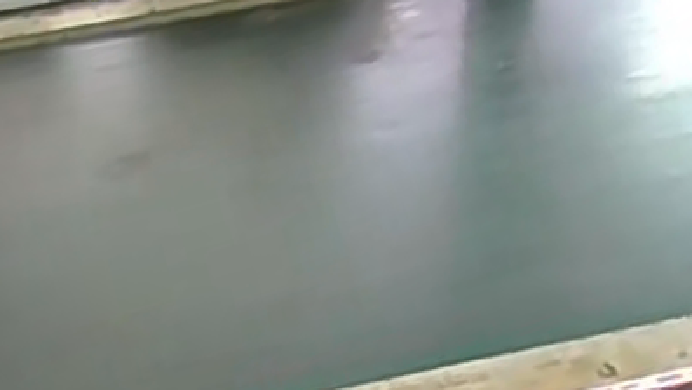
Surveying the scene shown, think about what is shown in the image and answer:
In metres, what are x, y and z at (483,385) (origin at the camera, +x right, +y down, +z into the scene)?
(0.062, 0.087, 0.525)

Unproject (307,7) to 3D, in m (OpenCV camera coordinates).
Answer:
(-0.031, -0.152, 0.886)

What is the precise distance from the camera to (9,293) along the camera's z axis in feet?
2.63

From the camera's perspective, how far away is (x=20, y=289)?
31.72 inches

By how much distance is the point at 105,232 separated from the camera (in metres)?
0.86

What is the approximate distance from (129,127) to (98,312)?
0.15 metres

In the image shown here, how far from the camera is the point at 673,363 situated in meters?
0.54

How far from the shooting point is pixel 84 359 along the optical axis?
84.6cm

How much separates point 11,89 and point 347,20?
0.910 feet

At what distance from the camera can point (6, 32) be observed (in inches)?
32.28

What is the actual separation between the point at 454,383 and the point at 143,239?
1.357 feet

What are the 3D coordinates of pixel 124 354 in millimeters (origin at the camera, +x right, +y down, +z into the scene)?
(-176, 127, 869)

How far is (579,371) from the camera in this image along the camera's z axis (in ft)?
1.73

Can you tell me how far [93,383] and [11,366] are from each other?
0.237ft

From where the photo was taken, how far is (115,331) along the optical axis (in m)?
0.86

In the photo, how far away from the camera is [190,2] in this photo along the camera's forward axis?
0.86 meters
